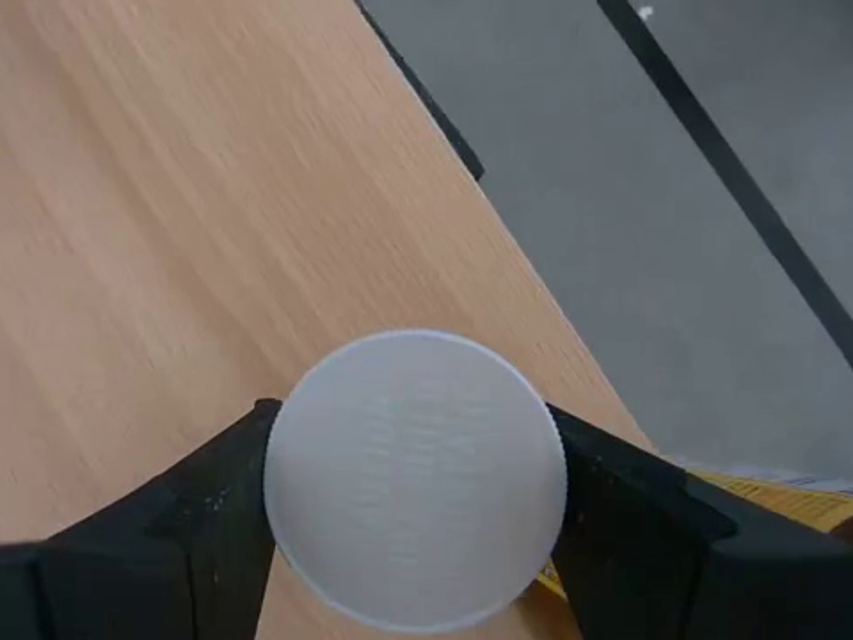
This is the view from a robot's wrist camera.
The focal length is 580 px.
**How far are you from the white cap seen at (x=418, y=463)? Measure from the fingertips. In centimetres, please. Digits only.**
2.3

